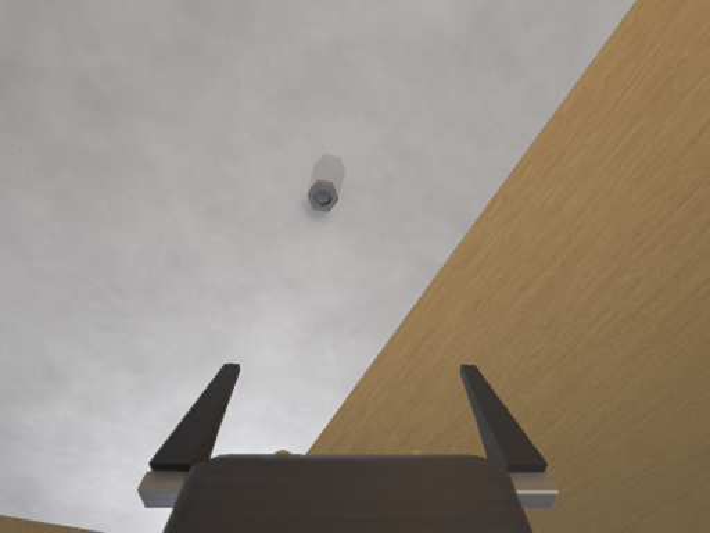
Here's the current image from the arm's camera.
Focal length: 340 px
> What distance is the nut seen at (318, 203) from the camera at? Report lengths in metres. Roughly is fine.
Approximately 0.33 meters.
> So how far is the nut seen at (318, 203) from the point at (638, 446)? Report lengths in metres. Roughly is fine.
Approximately 2.57 meters.
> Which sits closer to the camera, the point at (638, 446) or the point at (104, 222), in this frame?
The point at (104, 222).
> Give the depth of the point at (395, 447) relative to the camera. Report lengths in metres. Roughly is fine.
Approximately 1.83 meters.
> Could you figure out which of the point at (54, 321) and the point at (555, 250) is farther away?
The point at (555, 250).
